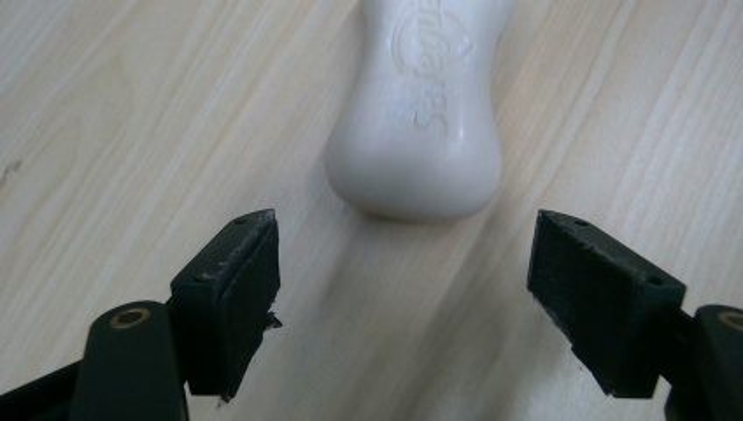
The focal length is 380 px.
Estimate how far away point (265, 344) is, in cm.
12.8
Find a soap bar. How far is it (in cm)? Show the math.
Location: (419, 113)
Edge pixels: (345, 103), (492, 112)
Apparent span = sqrt((492 - 345)^2 + (112 - 103)^2) = 147 px
True span: about 4.2 cm
Depth = focal length * true span / apparent span = 380 * 4.2 / 147 = 10.9 cm
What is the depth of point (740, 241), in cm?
11.5
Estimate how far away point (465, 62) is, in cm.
10.5
